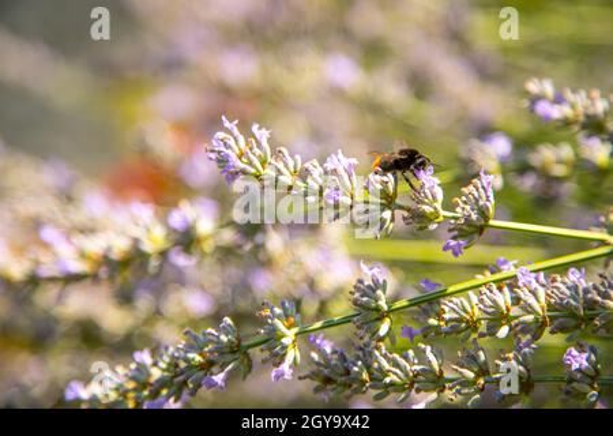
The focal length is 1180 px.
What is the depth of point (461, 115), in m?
0.355
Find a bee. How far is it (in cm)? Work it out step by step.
Position in the image: (401, 162)
Opposite edges: (373, 161), (433, 164)
Size in pixels = sqrt((433 - 373)^2 + (164 - 161)^2) = 60 px
Actual size ≈ 1.3 cm
Depth = focal length * actual size / size in pixels = 1180 * 1.3 / 60 = 25.6 cm
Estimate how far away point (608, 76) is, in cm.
35.0
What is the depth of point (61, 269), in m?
0.285
